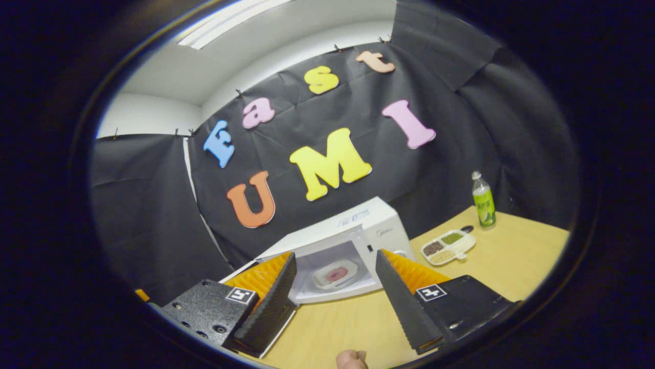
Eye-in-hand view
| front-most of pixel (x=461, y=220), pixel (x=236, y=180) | Pixel (x=461, y=220). |
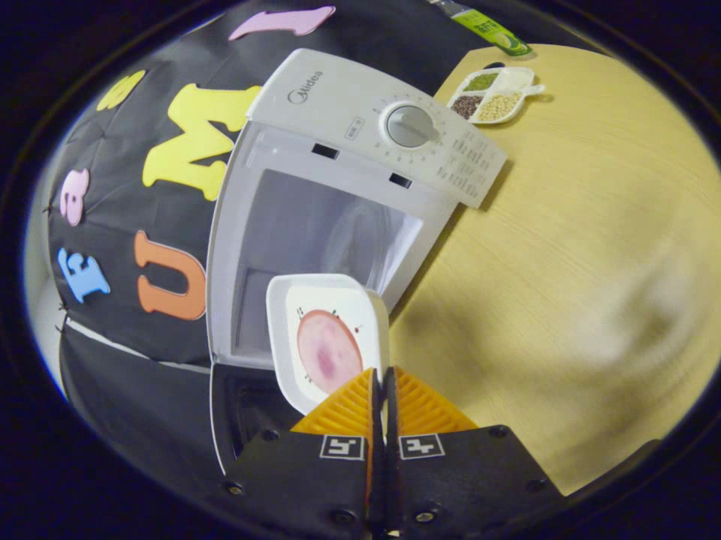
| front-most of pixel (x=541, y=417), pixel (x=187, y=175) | Pixel (x=541, y=417). |
